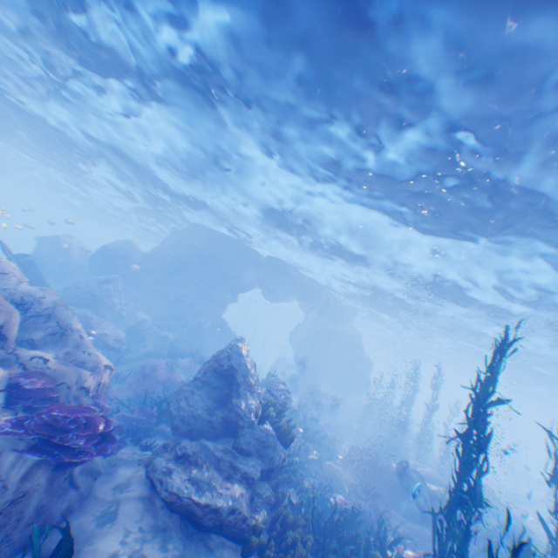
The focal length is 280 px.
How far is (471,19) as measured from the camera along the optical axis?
19.2 ft

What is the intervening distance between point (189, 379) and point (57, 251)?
70.0 feet

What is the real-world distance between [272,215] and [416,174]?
10096 millimetres

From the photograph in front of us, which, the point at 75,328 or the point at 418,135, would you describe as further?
the point at 75,328

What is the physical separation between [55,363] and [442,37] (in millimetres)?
12470

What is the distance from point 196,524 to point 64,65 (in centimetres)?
1815

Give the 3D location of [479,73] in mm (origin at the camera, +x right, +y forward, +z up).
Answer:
(4785, 6672, 4910)

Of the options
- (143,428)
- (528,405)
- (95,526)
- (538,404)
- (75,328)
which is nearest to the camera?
(95,526)

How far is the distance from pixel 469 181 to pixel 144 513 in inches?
515

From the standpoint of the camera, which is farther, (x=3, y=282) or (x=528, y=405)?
(x=528, y=405)

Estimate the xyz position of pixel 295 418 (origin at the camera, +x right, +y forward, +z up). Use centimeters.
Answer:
(109, 1878, -942)

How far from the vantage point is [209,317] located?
2609cm

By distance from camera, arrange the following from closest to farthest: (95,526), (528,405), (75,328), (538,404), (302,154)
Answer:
(95,526)
(75,328)
(302,154)
(538,404)
(528,405)

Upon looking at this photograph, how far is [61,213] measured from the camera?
60344 mm

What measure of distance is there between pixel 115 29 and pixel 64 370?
11.3 m

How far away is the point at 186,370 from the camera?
1856 centimetres

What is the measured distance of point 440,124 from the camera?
8.22 metres

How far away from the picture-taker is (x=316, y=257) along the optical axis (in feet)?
75.6

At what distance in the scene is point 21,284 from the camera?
939 cm

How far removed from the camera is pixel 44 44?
38.7 feet

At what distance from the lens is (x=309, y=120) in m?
10.0

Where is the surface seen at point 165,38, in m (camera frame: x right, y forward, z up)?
(-3.76, 9.21, 7.93)

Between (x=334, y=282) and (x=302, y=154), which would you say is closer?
(x=302, y=154)
